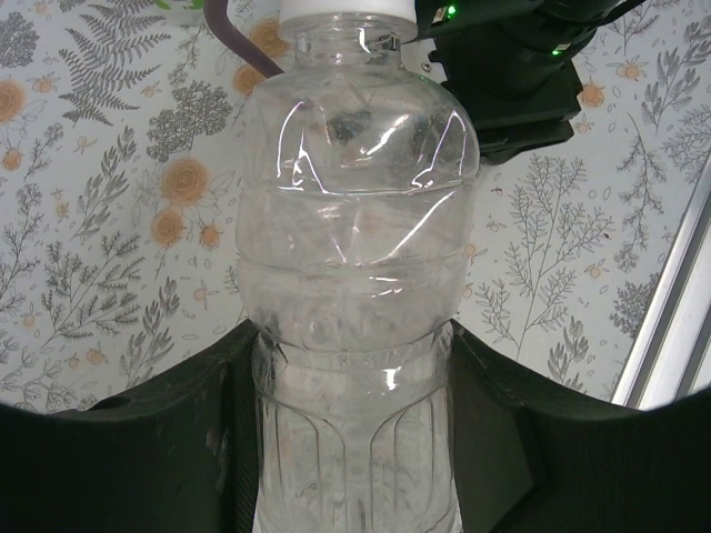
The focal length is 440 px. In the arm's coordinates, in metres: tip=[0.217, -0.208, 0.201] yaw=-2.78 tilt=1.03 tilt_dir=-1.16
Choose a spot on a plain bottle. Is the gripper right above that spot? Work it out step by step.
Plain bottle: pixel (356, 279)
Where the gripper would land: (354, 322)
Offset right in the picture ~ 0.005 m
Offset up in the picture ~ 0.008 m
Picture right, in the arm's axes = (cos(yaw), sin(yaw)) = (cos(-2.78), sin(-2.78)) = (-0.935, -0.354)
Picture up, in the arm's axes = (-sin(yaw), cos(yaw)) = (0.354, -0.935)
Move = offset right * picture right + offset up * picture up = 0.005 * (-0.935, -0.354) + 0.008 * (0.354, -0.935) = (-0.002, -0.009) m
Goal = tip + move = (0.217, -0.208) + (-0.002, -0.009) = (0.215, -0.217) m
Distance to move = sqrt((-0.002)**2 + (-0.009)**2) = 0.009 m
Lined up (within 0.02 m)? 0.009 < 0.02, so yes
